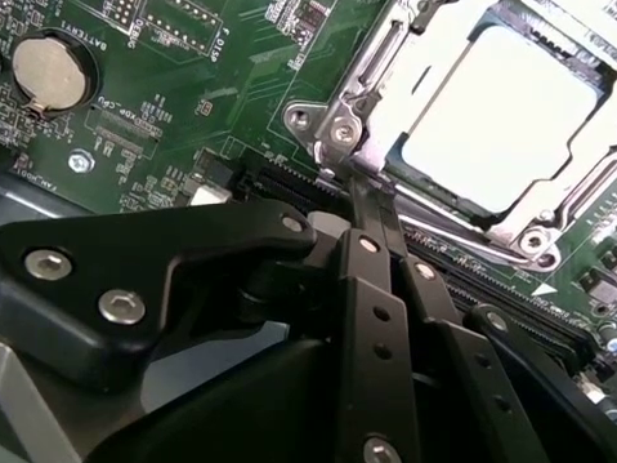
**Question:** Going by depth from the camera, is the spot at pixel 517,329 the nearer one relative to the silvery-grey square cpu seen at 500,110? Yes or no?
**Answer:** Yes.

**Question:** The spot at pixel 123,49 is it farther from camera than the spot at pixel 290,426? Yes or no?
**Answer:** Yes.

**Question:** How do the spot at pixel 12,174 and the spot at pixel 403,250 compare, which is closer to the camera?
**Answer:** The spot at pixel 403,250.

